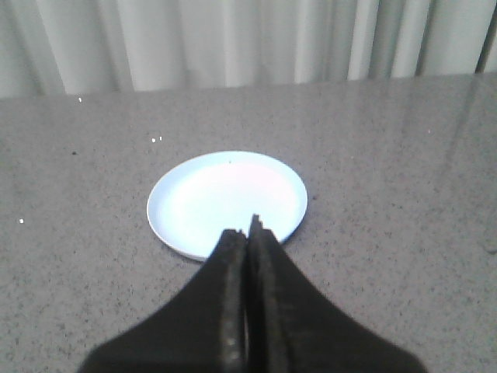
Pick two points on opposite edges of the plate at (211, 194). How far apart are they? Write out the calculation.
Actual size ≈ 18.4 cm
Opposite edges: (148, 220), (304, 184)
Size in pixels = √((304 - 148)² + (220 - 184)²) = 160 px
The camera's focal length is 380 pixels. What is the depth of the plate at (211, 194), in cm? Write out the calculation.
Depth = focal length × actual size / size in pixels = 380 × 18.4 / 160 = 43.7 cm
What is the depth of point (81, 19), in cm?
66.1
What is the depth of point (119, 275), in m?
0.385
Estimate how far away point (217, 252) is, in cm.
10.2
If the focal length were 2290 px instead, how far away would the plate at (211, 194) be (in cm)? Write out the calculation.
Depth = focal length × actual size / size in pixels = 2290 × 18.4 / 160 = 263.4 cm
